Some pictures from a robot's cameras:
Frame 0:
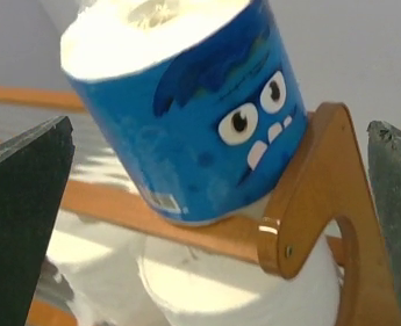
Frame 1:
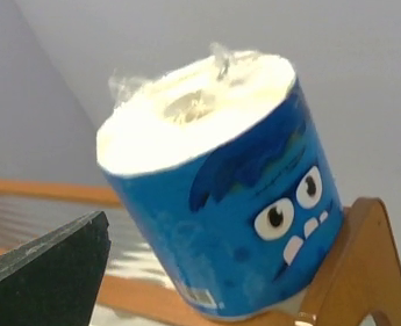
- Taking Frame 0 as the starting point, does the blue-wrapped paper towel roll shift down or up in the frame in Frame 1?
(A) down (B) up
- (A)
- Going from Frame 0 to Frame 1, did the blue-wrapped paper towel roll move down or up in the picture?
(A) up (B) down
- (B)
